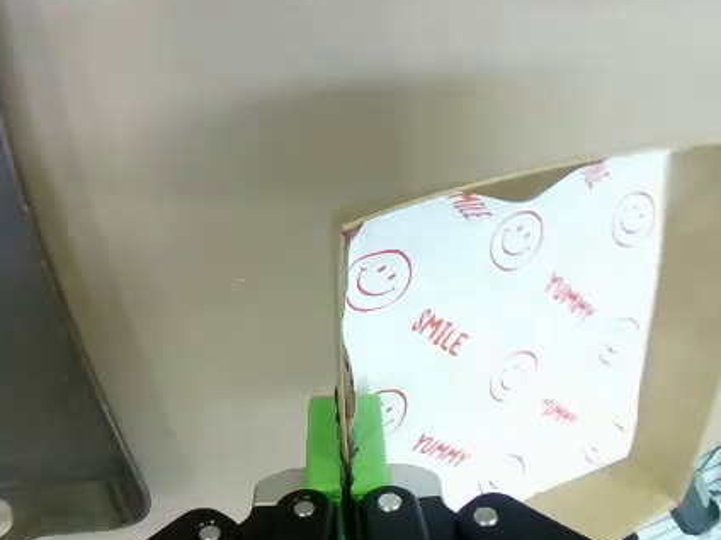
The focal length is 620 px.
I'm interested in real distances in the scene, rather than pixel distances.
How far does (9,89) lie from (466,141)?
211 mm

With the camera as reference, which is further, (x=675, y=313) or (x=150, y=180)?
(x=150, y=180)

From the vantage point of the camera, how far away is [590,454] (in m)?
0.213

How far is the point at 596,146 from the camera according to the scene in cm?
29.1

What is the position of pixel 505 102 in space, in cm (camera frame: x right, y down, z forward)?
(6.8, -7.7, 27.5)

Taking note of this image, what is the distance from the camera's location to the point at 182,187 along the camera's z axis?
0.874 feet

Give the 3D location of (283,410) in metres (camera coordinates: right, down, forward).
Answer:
(-0.041, 0.075, 0.321)

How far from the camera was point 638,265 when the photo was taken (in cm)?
18.4

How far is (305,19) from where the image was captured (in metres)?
0.246

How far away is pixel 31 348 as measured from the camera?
28.2 cm

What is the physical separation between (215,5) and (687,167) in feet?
0.631

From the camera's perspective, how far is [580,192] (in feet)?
0.535

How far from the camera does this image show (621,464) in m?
0.220

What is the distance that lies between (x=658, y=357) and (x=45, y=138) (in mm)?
266

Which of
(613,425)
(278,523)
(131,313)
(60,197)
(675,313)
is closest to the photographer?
(278,523)

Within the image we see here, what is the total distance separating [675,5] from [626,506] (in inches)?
9.43

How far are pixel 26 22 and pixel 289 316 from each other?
186 mm

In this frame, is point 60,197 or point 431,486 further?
point 60,197

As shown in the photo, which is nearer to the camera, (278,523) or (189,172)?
(278,523)

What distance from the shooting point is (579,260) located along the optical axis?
174 mm

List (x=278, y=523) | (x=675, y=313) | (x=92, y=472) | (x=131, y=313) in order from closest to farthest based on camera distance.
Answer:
1. (x=278, y=523)
2. (x=675, y=313)
3. (x=131, y=313)
4. (x=92, y=472)

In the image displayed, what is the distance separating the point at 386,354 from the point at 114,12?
184 millimetres

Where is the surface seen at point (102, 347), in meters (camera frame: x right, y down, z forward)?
(-0.129, 0.040, 0.291)
